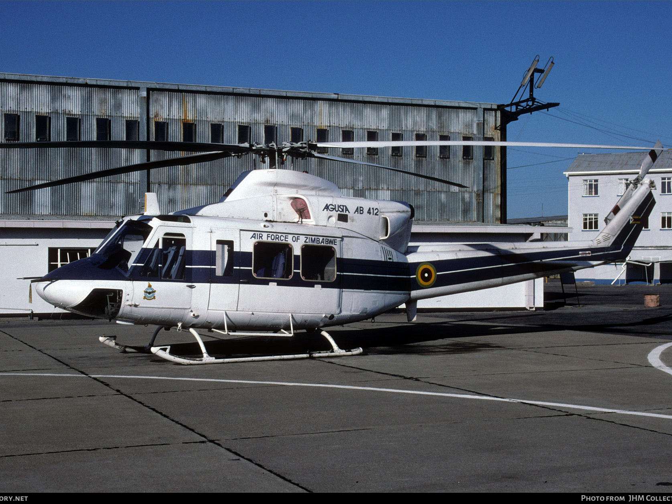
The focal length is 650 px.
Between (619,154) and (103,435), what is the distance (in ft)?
235

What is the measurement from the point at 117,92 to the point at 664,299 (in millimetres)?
30500

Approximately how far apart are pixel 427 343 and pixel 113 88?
1958 cm

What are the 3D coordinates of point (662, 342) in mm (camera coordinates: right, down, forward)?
(7763, 2158, 15631)

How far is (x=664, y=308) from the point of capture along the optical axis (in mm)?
29190

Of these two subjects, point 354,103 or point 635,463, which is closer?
point 635,463

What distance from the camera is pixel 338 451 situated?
20.2 feet

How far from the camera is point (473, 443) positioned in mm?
6433

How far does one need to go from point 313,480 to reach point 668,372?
8.21m

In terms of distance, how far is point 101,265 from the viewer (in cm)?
1151

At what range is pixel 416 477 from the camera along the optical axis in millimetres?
5332

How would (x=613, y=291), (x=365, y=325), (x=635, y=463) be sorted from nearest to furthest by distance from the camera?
(x=635, y=463) < (x=365, y=325) < (x=613, y=291)

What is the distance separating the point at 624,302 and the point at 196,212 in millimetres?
27573

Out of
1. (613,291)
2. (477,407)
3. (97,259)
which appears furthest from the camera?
(613,291)

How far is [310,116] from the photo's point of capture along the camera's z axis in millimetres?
30458

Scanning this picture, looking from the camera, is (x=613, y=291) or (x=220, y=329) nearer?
(x=220, y=329)

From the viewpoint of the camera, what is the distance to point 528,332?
1793 cm

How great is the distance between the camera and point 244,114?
29.7m

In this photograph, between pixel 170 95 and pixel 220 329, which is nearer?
pixel 220 329

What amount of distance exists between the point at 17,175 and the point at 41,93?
11.8ft

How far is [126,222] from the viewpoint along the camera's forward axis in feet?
39.3

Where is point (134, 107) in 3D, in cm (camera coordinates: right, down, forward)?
(-875, -630, 2833)

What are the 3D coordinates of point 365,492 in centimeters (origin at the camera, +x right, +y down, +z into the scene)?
(23, 183, 498)
